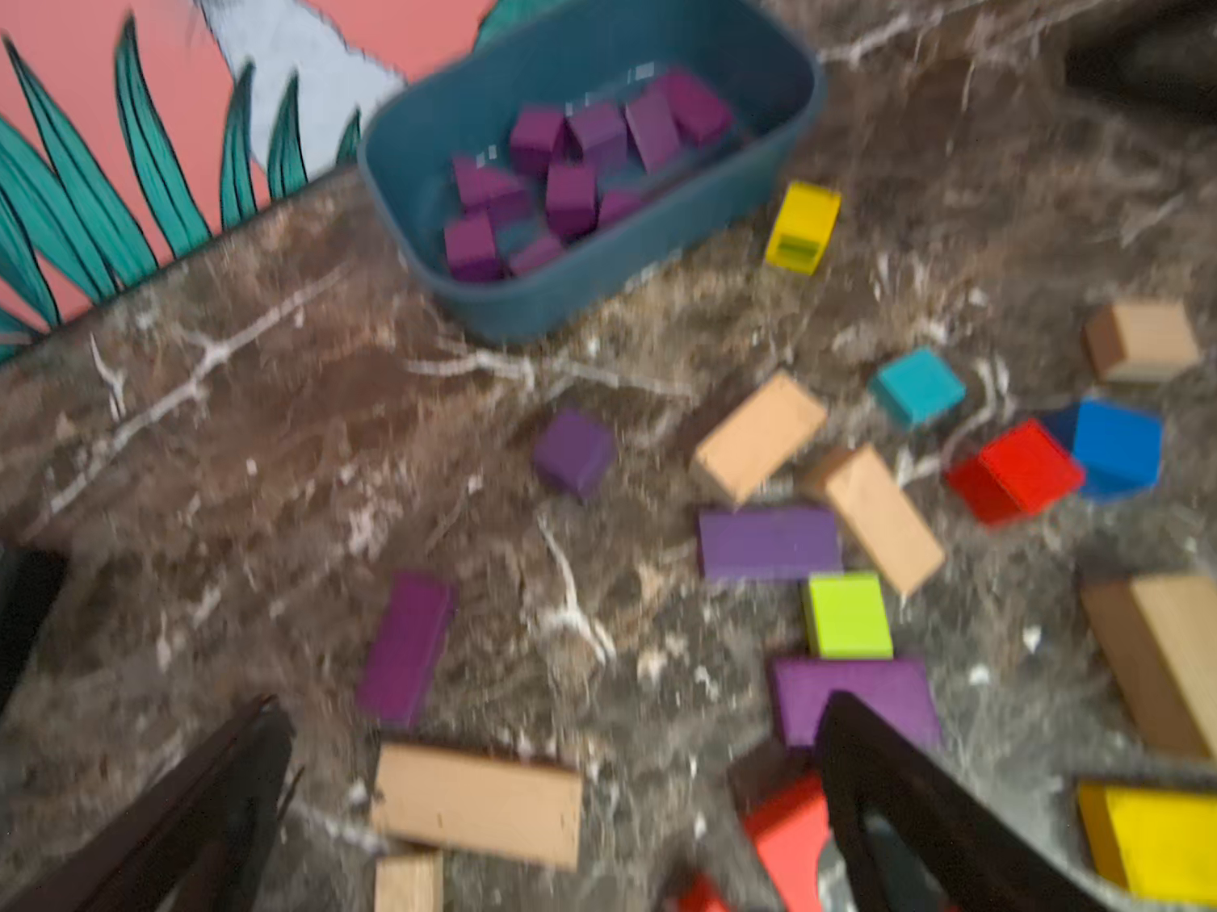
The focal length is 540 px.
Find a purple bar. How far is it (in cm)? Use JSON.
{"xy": [409, 641], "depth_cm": 25.4}
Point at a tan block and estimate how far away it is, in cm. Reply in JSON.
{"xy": [850, 479], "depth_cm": 24.6}
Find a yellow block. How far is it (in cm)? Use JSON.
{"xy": [807, 214], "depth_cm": 29.8}
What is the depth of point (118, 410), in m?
0.347
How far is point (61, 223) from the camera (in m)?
0.368
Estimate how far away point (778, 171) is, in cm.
30.2
